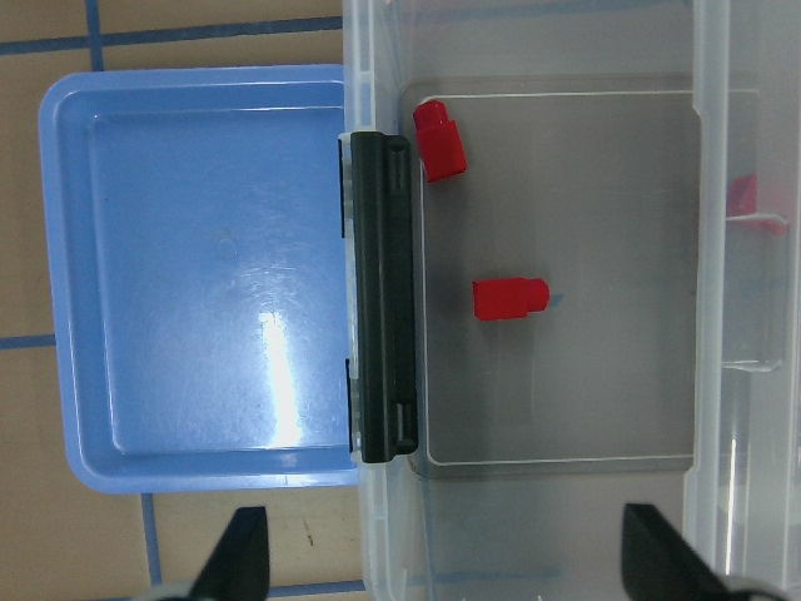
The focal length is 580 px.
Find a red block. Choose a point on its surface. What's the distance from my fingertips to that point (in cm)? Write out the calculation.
Where the fingertips would meet: pixel (448, 510), depth ≈ 16.0 cm
Red block: pixel (510, 297), depth ≈ 44.5 cm
Forward = object depth - fingertip depth = 44.5 - 16.0 = 28.5 cm
Right of the fingertips ≈ 6.8 cm
Down from the fingertips ≈ -6.0 cm
Distance = √(forward² + right² + down²) = √(28.5² + 6.8² + (-6.0)²) = 29.9 cm
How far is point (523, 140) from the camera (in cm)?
47.1
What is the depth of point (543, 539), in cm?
50.1
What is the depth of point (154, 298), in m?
0.48
